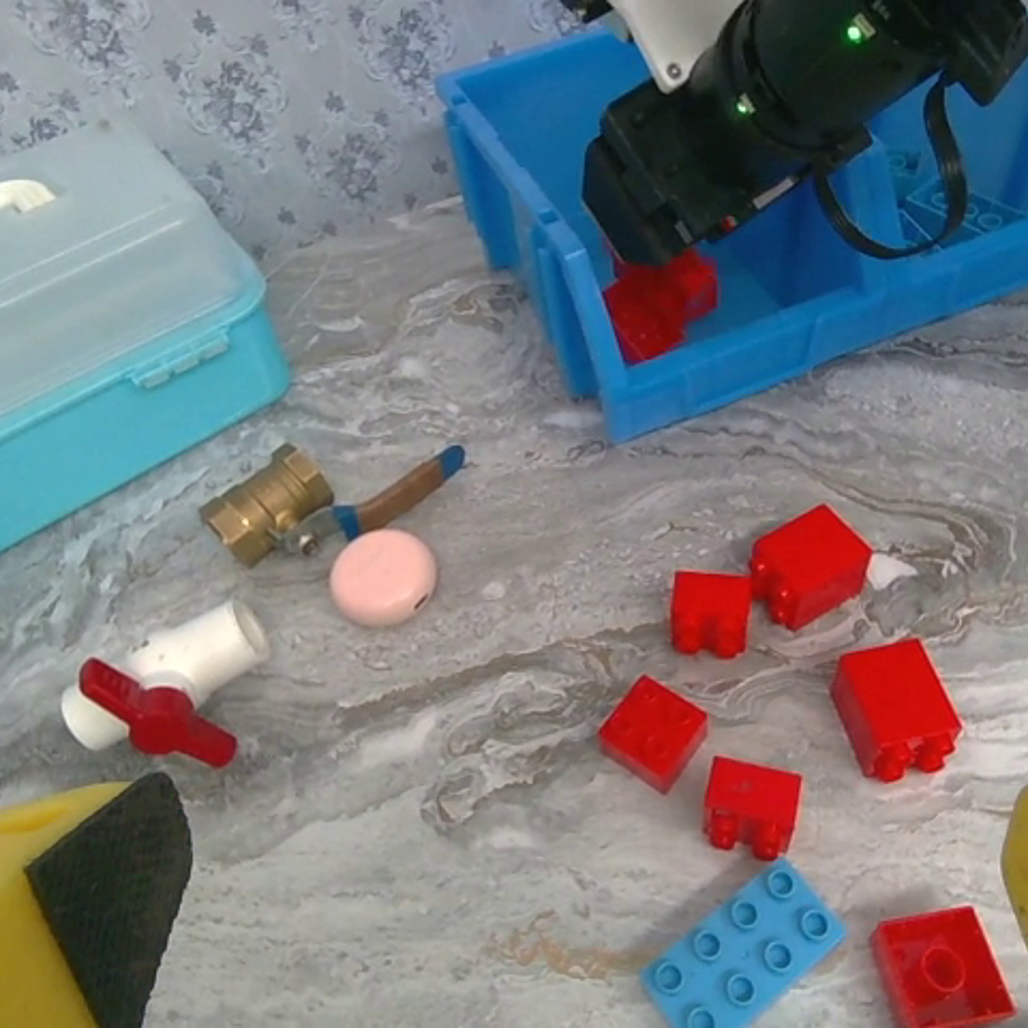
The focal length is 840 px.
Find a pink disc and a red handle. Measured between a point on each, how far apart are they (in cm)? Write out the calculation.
Pink disc: pixel (384, 575), depth: about 38.6 cm
Red handle: pixel (161, 720), depth: about 32.5 cm
Gap in the image plane: about 9.1 cm
Depth gap = 38.6 - 32.5 = 6.1 cm
Distance = sqrt(gap in the image plane^2 + depth gap^2) = sqrt(9.1^2 + 6.1^2) = 11.0 cm
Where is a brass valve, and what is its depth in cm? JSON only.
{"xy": [275, 500], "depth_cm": 40.7}
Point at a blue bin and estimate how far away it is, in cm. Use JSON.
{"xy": [778, 365], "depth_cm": 41.8}
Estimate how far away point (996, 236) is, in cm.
42.7
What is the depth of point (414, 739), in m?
0.355
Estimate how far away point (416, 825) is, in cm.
33.2
